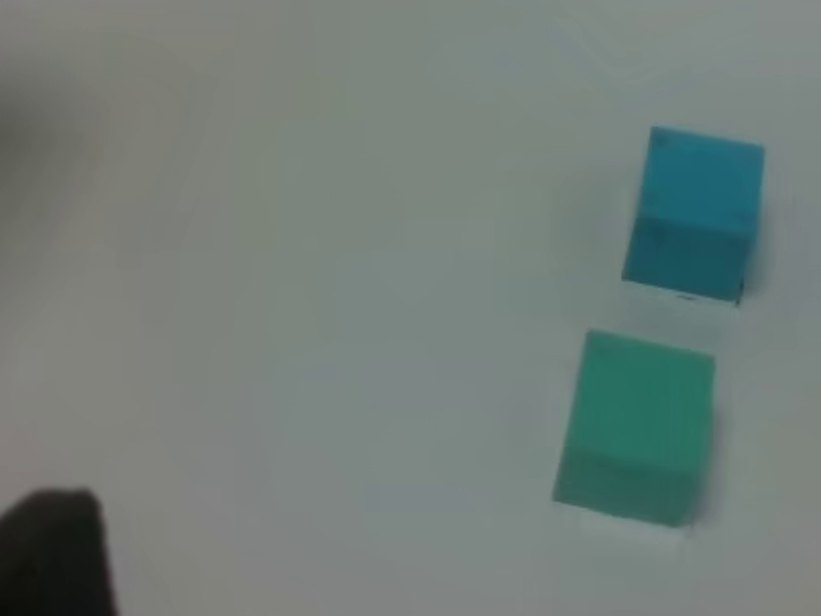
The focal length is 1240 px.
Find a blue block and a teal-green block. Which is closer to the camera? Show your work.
Blue block: at (699, 213), depth ≈ 39.6 cm
Teal-green block: at (638, 427), depth ≈ 34.9 cm
Compare the depths: 34.9 < 39.6
Closer to the camera: teal-green block
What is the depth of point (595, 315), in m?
0.414
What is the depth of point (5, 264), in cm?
40.4
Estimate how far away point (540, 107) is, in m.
0.471
